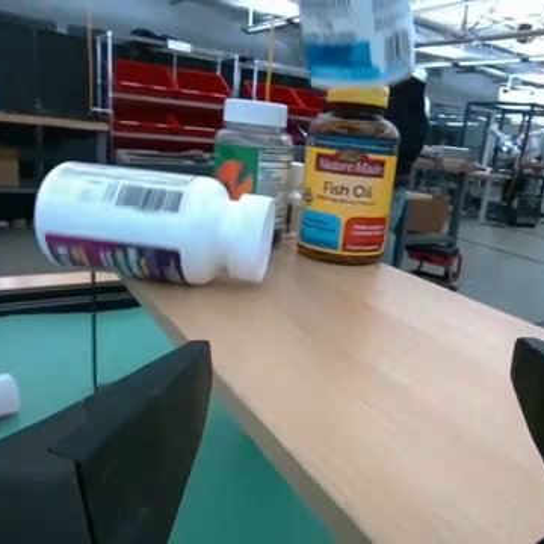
Laying a cloth over one half of the frame, right or left, which half leaves the white bottle at 154,224 covered?
left

As the wrist camera sees it, which direction, right or left, takes the gripper away from contact with the white-lidded bottle at 251,151?
right

Compared with panning left, does panning the camera right carry more or less chance of the white bottle at 154,224 blocking the middle of the view?
less

If the wrist camera rolled 180 degrees about its lens axis, on which side of the white-lidded bottle at 251,151 would the amber fish-oil bottle at 348,173 appear, left or right?
left

